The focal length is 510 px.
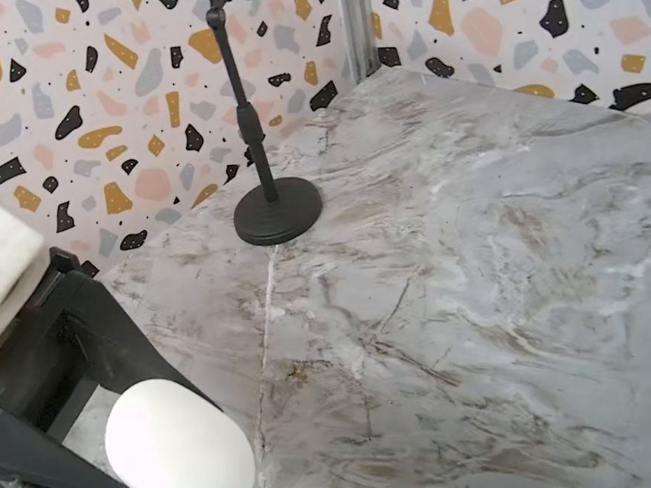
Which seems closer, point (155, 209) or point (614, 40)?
point (614, 40)

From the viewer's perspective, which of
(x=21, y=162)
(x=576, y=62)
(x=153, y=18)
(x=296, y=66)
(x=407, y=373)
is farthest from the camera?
(x=296, y=66)

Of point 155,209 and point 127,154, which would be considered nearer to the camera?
point 127,154

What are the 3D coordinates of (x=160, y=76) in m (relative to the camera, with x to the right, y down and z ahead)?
(-0.239, -0.230, 0.720)

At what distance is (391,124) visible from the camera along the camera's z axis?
78.6 centimetres

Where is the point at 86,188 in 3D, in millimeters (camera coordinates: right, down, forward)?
(-351, -80, 698)

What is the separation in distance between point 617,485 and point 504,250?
8.83 inches

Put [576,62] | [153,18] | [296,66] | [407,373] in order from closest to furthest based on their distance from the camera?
1. [407,373]
2. [153,18]
3. [576,62]
4. [296,66]

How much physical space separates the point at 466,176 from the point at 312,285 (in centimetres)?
21.9

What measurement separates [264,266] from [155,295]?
0.147 meters

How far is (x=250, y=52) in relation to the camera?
31.76 inches

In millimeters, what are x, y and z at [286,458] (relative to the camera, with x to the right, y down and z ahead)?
(-36, 175, 447)

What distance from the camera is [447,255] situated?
588 millimetres

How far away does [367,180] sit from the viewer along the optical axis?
27.82 inches

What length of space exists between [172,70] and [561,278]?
20.97 inches

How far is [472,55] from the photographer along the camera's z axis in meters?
0.820

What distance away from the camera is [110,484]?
17.2 centimetres

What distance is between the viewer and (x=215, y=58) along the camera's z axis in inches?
30.25

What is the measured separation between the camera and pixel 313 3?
0.850 m

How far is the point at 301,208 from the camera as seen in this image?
0.670 meters

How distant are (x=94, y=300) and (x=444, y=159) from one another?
1.844 ft

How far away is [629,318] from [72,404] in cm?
44.8

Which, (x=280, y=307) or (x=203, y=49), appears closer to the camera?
(x=280, y=307)
